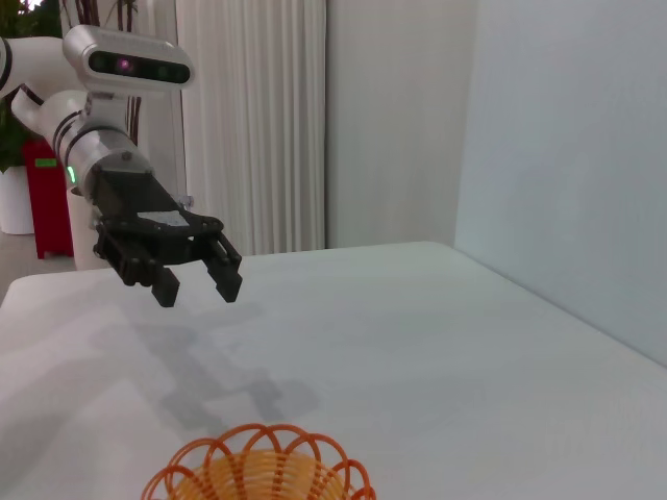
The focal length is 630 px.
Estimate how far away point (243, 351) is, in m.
0.603
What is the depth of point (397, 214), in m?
1.214
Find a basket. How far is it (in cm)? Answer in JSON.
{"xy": [283, 473], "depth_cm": 39.3}
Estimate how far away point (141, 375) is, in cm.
55.8
